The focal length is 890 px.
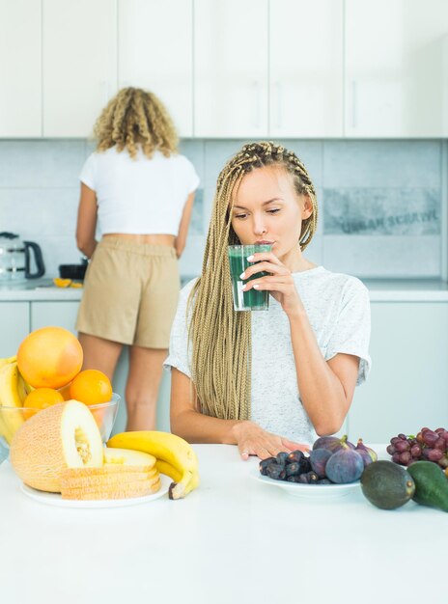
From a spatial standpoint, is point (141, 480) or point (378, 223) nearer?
point (141, 480)

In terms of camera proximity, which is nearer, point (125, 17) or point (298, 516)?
point (298, 516)

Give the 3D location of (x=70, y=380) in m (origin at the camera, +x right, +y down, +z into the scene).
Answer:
(-0.24, 0.12, 1.37)

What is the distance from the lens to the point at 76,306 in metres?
3.25

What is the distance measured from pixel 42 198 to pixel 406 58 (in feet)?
5.32

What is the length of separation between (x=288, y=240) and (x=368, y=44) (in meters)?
1.99

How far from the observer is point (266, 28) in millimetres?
3451

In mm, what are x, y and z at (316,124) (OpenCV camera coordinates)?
(363, -698, 3490)

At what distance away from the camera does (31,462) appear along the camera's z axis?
1166 millimetres

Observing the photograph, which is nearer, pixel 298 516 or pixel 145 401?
pixel 298 516

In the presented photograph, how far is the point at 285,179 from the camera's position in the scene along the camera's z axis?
1.77 m

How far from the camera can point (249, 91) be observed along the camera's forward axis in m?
3.47

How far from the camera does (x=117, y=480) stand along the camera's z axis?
3.78 ft

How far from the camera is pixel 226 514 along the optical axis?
112 centimetres

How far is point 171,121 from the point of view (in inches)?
123

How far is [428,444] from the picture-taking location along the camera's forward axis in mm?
1260

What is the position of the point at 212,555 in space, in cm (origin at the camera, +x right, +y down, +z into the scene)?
(-1, 28, 97)

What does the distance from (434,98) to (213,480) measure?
2.59m

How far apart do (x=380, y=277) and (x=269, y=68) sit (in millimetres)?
1032

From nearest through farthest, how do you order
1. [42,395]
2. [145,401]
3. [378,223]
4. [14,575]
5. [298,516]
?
[14,575] < [298,516] < [42,395] < [145,401] < [378,223]

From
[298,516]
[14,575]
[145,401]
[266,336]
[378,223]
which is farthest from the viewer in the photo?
[378,223]

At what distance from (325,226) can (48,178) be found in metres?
1.22

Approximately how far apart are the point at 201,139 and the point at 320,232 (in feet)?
2.13
